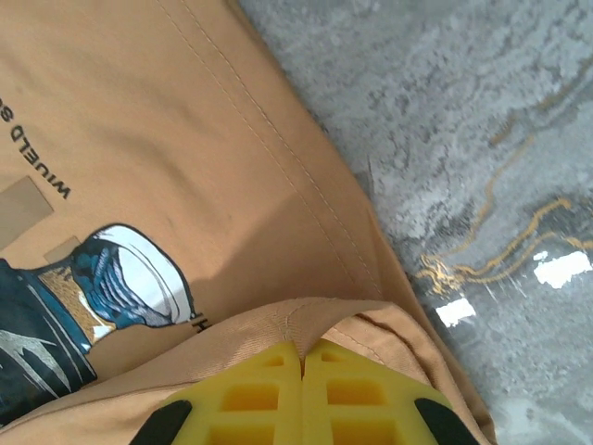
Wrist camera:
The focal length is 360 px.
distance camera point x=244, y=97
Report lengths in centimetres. Point x=244, y=97 sits about 11.2 cm away.
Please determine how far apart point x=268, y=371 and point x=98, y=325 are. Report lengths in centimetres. That's roughly 11.9 cm.
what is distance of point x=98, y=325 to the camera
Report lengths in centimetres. Roughly 15.9 cm from the viewpoint.
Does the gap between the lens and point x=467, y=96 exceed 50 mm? Yes
